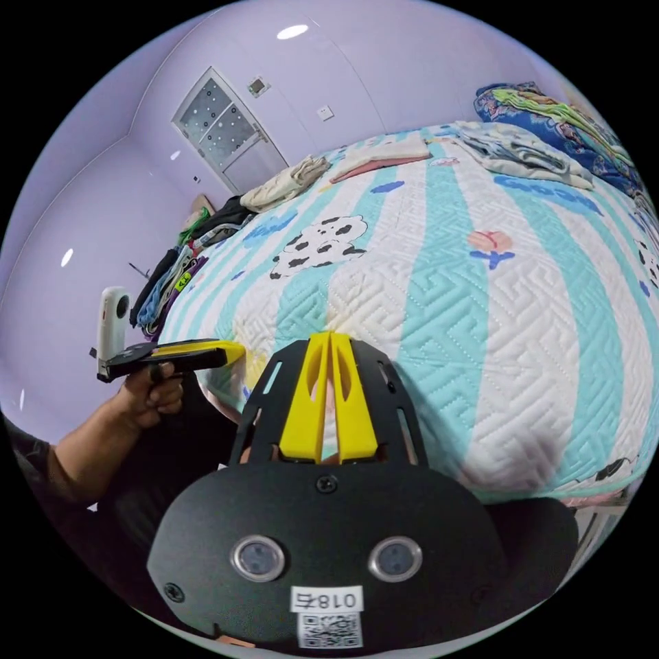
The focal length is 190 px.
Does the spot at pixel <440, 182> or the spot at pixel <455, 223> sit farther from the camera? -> the spot at pixel <440, 182>
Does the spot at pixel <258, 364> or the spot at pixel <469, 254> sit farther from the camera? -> the spot at pixel <258, 364>
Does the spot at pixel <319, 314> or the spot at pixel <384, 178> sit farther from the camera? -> the spot at pixel <384, 178>
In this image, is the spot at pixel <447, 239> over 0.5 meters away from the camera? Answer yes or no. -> no
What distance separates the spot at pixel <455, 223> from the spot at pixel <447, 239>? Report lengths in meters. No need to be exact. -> about 0.04 meters
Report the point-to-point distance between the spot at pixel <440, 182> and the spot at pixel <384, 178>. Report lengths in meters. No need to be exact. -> about 0.17 meters
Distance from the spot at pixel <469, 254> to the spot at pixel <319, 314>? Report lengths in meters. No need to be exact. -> about 0.17 meters
